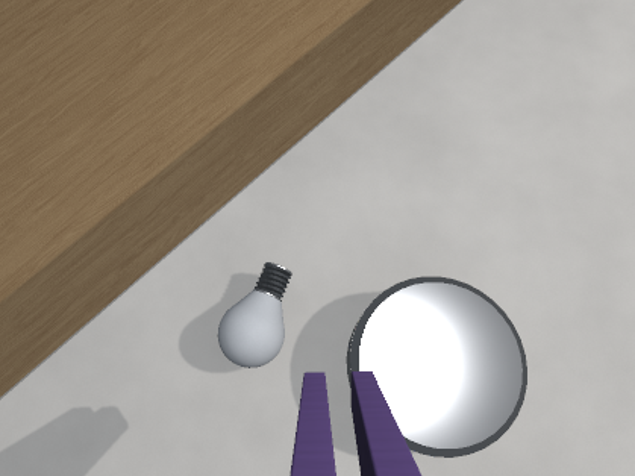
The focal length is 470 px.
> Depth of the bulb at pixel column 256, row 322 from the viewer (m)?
0.233 metres
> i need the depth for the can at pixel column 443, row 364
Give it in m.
0.227 metres
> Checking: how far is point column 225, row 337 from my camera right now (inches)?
9.2 inches
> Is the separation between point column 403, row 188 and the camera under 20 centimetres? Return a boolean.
false
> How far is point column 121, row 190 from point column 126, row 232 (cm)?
9.7 centimetres
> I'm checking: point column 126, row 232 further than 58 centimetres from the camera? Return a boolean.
true
